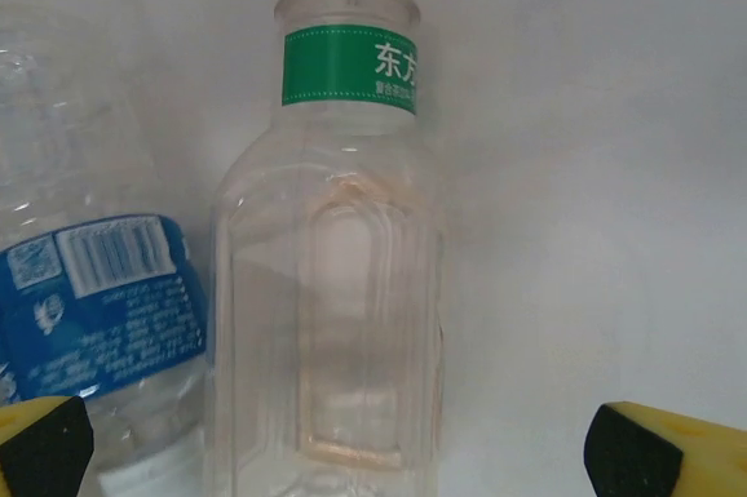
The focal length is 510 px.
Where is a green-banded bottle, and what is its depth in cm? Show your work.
Pixel: (327, 318)
Endpoints: (215, 236), (441, 245)
Size in pixels = sqrt((441 - 215)**2 + (245 - 236)**2) = 226 px
Real size ~ 6.0 cm
Distance from the camera = focal length * real size / size in pixels = 510 * 6.0 / 226 = 13.5 cm
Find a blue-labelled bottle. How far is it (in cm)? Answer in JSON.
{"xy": [88, 307], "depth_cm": 13.3}
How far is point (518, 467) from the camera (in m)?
0.16
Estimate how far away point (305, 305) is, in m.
0.13
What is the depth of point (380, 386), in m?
0.13
